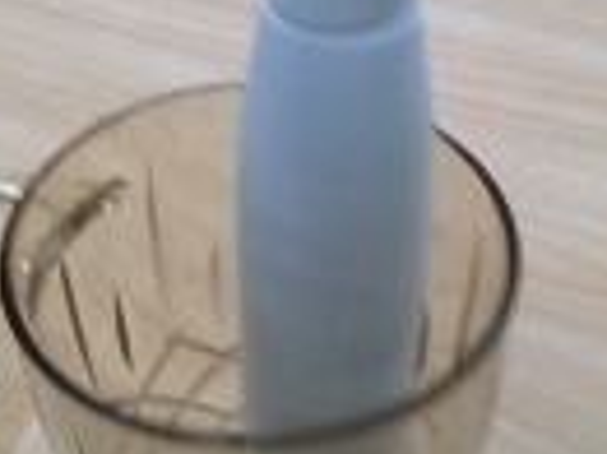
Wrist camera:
point 169,118 z-depth: 18 cm.
distance point 604,99 to point 2,113: 20 cm.
lens-to-point 275,308 distance: 13 cm.
true distance point 169,118 to point 275,308: 6 cm.
point 604,99 vs point 201,182 depth delta: 16 cm.
more distant of point 30,345 / point 572,428: Point 572,428.
Distance (point 572,428, point 201,182): 12 cm.
